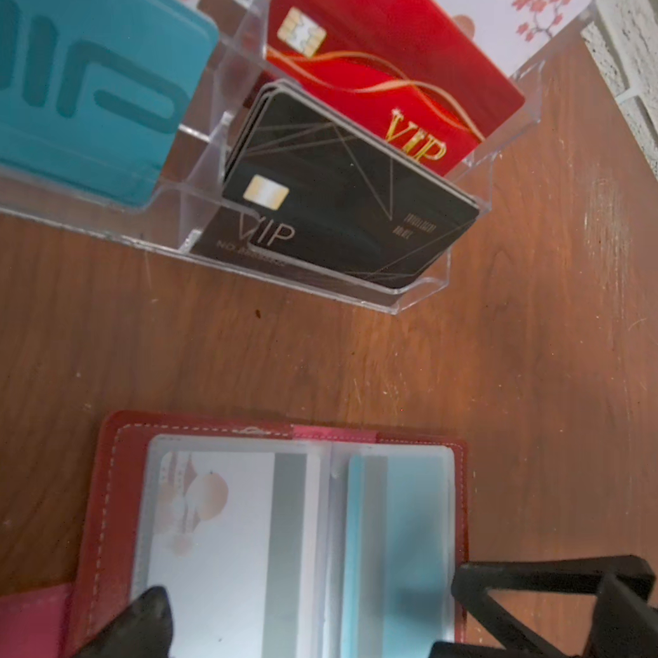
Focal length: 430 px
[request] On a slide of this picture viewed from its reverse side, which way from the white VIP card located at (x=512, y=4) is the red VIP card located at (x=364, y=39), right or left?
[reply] Right
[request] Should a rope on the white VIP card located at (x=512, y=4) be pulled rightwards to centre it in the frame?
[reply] No
